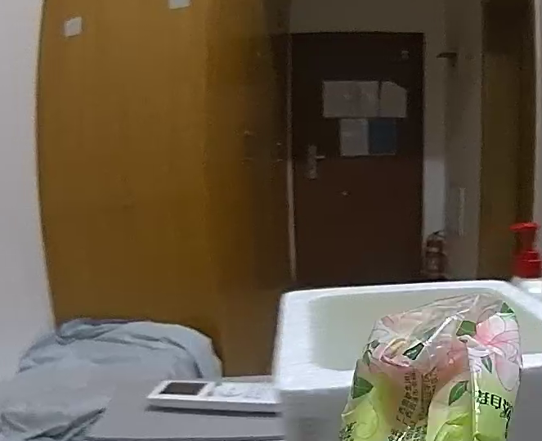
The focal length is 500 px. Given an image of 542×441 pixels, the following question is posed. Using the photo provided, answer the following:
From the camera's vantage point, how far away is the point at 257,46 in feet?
7.639

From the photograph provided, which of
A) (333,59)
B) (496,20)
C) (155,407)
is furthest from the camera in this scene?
(333,59)

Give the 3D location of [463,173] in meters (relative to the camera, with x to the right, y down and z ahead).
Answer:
(1.275, -0.344, 3.219)

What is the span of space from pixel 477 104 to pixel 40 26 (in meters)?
2.457

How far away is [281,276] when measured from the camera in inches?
127.10

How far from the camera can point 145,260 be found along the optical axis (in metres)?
1.529

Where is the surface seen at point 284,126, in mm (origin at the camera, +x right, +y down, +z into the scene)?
(83, -709, 3775)

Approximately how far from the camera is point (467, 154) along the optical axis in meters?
3.130

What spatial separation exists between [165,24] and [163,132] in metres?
0.332

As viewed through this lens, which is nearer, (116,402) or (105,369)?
(116,402)

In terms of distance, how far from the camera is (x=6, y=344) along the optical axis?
51.09 inches

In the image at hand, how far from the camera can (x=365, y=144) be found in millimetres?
3919

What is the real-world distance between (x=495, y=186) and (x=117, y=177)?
7.118ft

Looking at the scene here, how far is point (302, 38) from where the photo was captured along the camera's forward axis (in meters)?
3.893

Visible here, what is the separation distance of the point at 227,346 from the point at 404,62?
2.997 meters

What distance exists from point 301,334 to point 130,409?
0.357 meters

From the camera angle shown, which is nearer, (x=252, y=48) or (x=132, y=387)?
(x=132, y=387)

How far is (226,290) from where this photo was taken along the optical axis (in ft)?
5.435

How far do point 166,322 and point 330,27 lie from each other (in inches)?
120.74

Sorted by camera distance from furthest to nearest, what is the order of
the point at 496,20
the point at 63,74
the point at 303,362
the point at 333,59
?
the point at 333,59, the point at 496,20, the point at 63,74, the point at 303,362

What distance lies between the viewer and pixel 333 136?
12.932ft

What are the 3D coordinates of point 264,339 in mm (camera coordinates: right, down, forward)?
(-38, 565, 2373)

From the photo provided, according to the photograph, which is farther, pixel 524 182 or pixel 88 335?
pixel 524 182
